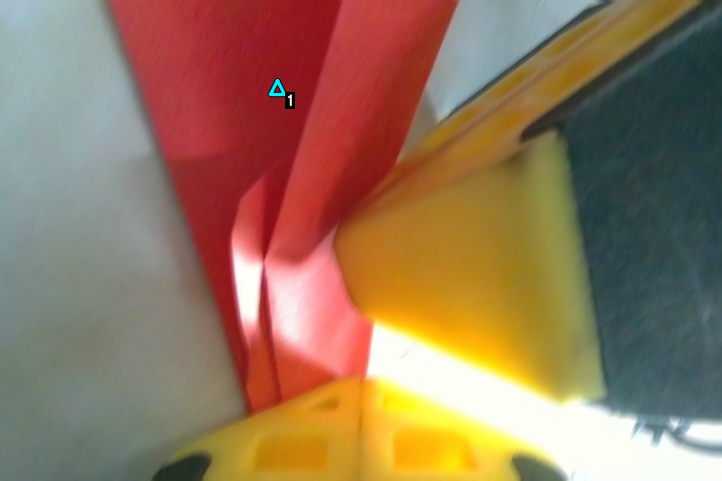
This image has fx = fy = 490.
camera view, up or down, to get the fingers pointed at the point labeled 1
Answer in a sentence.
The gripper should go up.
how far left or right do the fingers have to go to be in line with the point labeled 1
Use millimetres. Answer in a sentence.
It comes to 11 mm left.
